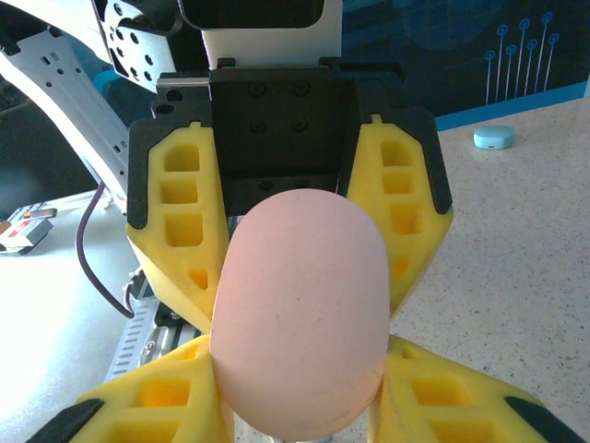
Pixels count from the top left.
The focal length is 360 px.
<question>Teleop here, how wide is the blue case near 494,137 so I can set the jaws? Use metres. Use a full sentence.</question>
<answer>The physical width of the blue case near 494,137 comes out to 0.04 metres.</answer>
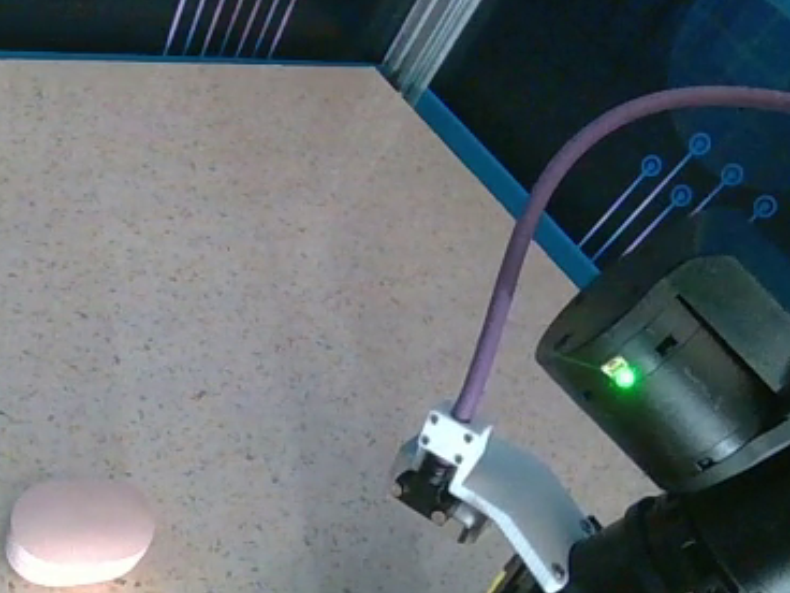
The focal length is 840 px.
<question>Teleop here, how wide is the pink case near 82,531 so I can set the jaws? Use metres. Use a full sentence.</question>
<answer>The physical width of the pink case near 82,531 comes out to 0.06 metres.</answer>
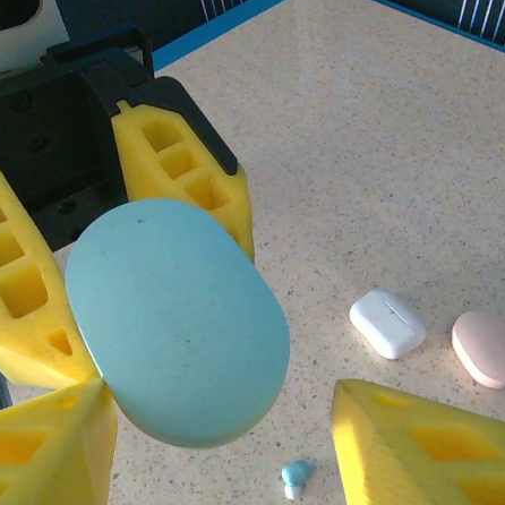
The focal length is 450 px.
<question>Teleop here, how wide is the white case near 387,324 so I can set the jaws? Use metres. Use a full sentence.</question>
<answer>The physical width of the white case near 387,324 comes out to 0.06 metres.</answer>
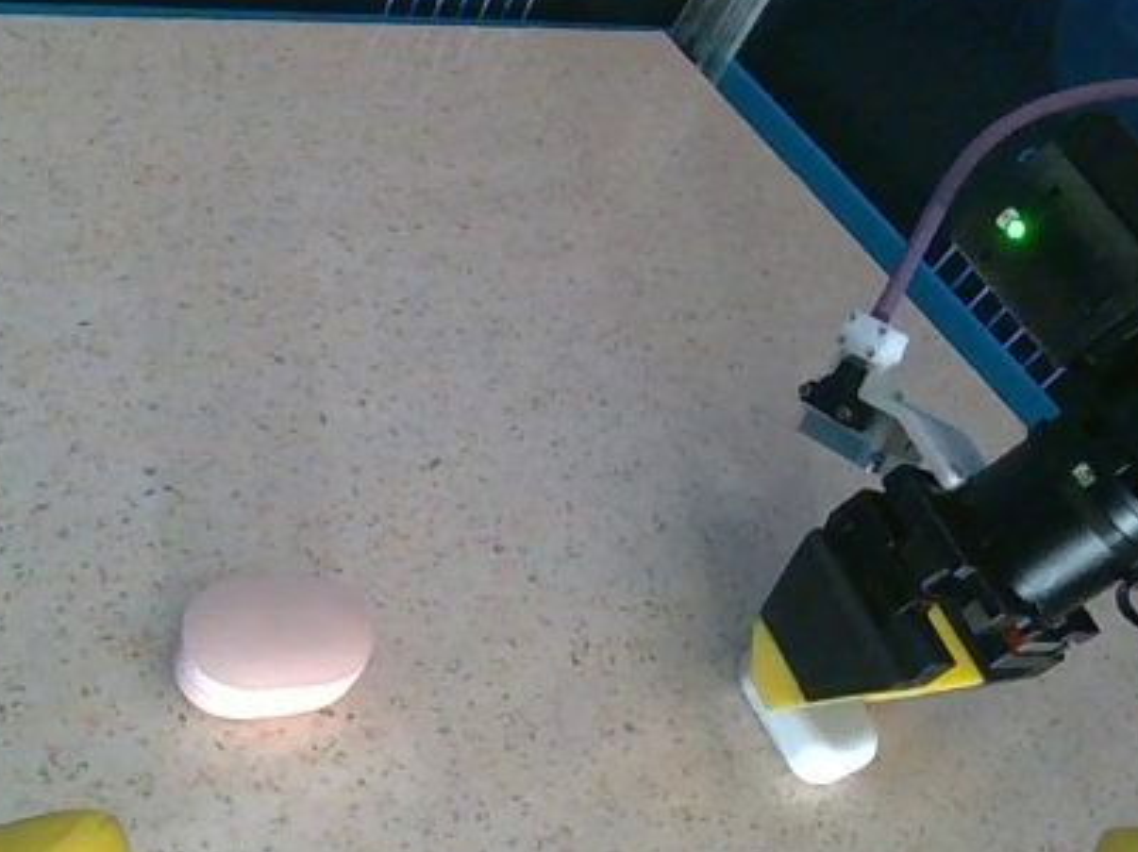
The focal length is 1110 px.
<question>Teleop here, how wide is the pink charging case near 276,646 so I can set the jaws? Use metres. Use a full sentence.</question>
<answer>The physical width of the pink charging case near 276,646 comes out to 0.06 metres.</answer>
